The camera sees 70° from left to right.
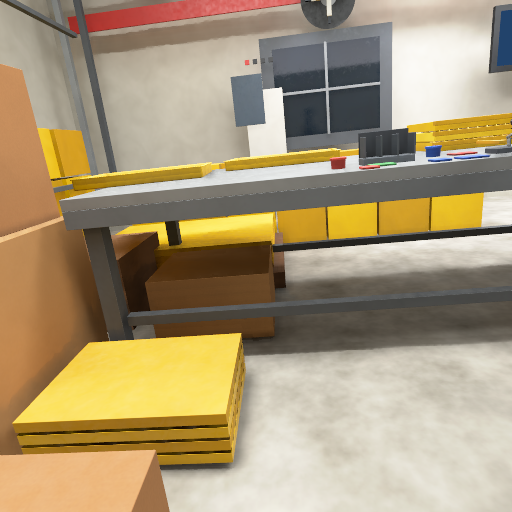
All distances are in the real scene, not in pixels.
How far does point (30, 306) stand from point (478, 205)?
12.273 ft

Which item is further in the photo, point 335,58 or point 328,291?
point 335,58

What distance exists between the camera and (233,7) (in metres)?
4.13

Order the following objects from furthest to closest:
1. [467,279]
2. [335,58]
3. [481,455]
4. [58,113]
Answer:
1. [58,113]
2. [335,58]
3. [467,279]
4. [481,455]

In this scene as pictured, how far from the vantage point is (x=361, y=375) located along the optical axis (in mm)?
1560

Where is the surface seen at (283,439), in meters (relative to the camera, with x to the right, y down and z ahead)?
(0.096, 0.638, 1.267)

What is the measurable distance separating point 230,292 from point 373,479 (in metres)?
1.05

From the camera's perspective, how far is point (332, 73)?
4231 mm

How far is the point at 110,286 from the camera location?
1.64 metres

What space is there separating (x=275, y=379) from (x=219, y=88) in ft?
13.71

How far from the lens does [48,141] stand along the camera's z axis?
3.16 m

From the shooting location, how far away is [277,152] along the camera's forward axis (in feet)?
14.61

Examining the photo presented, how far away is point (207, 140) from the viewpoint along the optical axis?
492.2 cm

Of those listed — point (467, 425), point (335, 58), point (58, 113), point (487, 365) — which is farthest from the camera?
point (58, 113)

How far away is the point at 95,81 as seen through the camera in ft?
14.21

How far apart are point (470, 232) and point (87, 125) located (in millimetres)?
4369

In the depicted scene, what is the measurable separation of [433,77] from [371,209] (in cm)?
228.4

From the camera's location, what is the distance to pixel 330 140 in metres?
4.45

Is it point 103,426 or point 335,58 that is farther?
point 335,58

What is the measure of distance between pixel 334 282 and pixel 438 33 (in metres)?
3.78

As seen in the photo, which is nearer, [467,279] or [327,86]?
[467,279]

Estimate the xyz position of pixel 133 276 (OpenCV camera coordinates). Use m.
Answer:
(-0.755, 0.126, 2.246)

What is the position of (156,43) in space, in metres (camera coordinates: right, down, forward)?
(-1.259, -2.690, 4.610)
